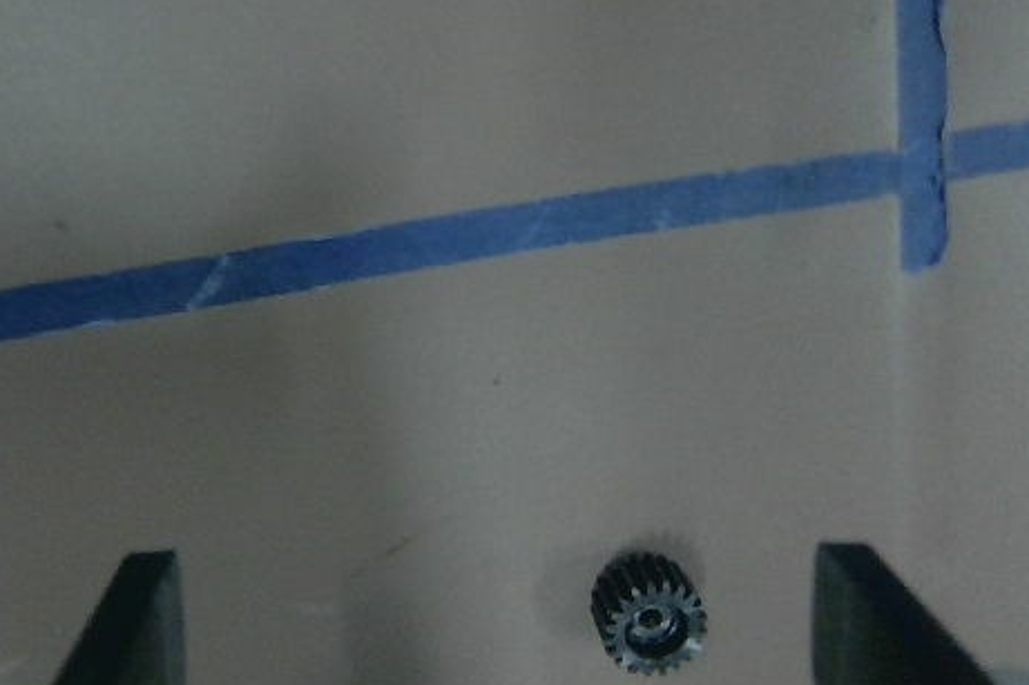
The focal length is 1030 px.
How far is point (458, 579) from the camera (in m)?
0.214
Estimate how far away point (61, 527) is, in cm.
20.4
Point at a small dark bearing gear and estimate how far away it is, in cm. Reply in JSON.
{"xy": [650, 616], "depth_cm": 21.6}
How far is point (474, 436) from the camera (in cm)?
20.7
